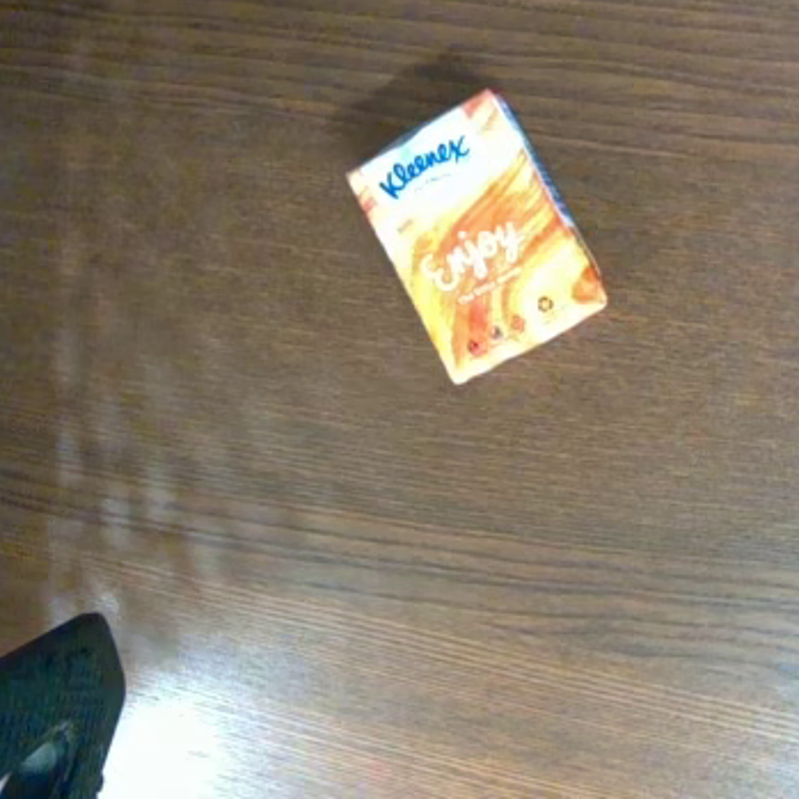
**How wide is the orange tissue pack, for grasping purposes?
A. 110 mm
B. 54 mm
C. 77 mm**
B

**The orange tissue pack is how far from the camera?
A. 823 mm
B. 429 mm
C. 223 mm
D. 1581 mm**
C

